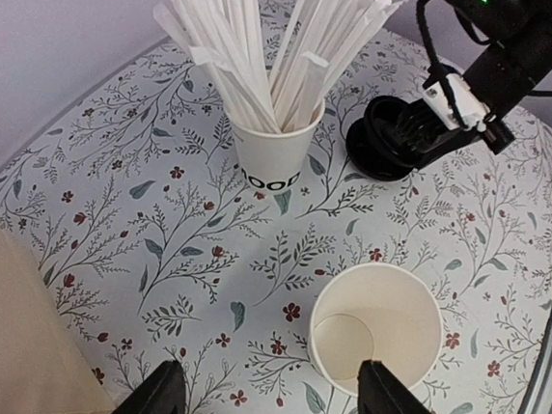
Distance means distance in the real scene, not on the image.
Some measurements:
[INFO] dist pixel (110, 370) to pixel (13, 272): 13 cm.
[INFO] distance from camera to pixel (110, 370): 25 cm.
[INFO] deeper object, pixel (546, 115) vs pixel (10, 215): Pixel (546, 115).
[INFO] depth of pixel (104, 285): 29 cm.
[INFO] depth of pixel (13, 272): 22 cm.
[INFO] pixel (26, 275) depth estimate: 25 cm.
